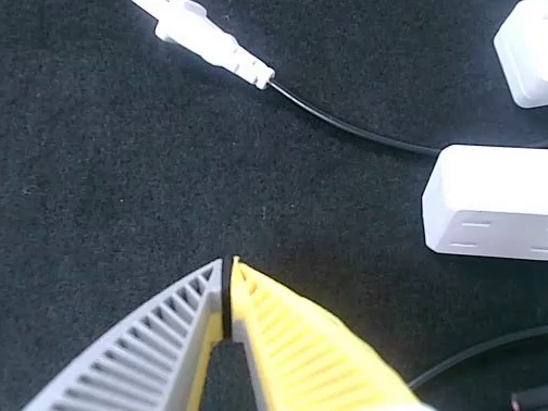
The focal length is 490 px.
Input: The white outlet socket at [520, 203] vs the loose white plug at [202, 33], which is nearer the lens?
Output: The white outlet socket sits closer.
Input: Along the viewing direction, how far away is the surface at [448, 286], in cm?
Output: I'd say 15.1 cm.
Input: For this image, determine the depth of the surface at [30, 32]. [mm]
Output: I'd say 173 mm.
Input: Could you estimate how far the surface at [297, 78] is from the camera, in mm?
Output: 168 mm or so.
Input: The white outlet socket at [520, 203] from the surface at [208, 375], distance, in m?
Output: Close to 0.096 m.
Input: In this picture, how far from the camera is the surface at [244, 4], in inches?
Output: 6.9 in or so.
